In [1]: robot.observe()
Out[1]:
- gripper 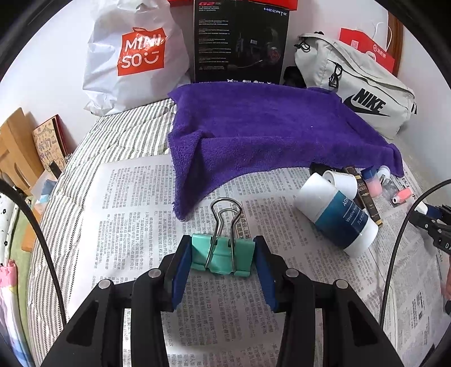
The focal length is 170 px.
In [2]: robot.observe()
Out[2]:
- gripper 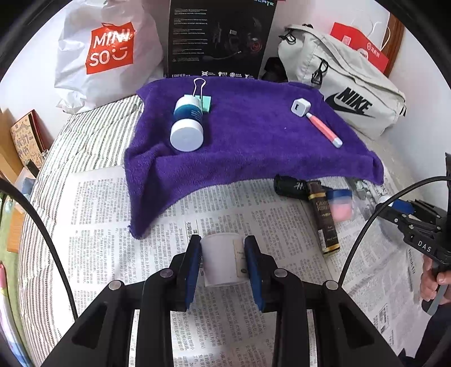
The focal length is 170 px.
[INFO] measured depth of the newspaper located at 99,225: 13.1 centimeters
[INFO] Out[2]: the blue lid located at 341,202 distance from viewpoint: 15.5 centimeters
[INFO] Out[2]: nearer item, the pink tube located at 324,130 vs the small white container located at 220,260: The small white container
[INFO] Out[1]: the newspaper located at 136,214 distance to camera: 13.7 centimeters
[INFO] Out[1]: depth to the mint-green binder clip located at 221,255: 10.7 centimeters
